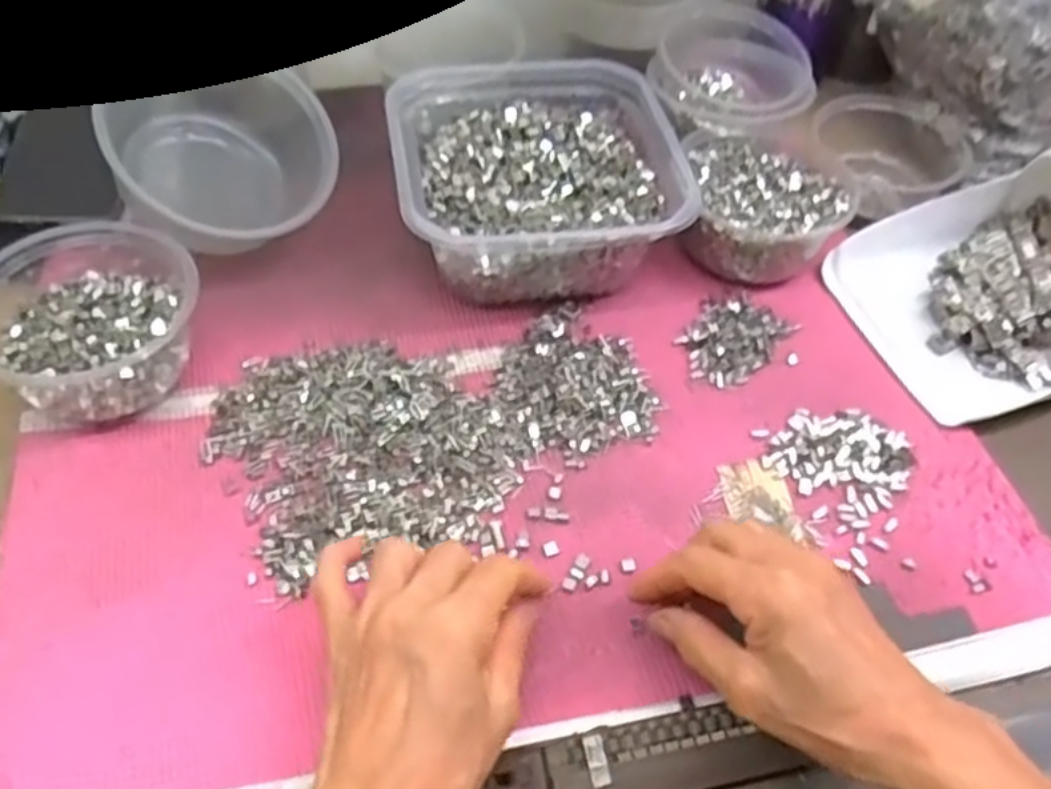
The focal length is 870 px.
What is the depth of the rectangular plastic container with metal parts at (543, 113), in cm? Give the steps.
Opposite edges: (394, 181), (696, 181)
Actual span ≈ 19.3 cm
Apparent span = 696 - 394 = 302 px
Depth = focal length × actual span / apparent span = 870 × 19.3 / 302 = 55.6 cm
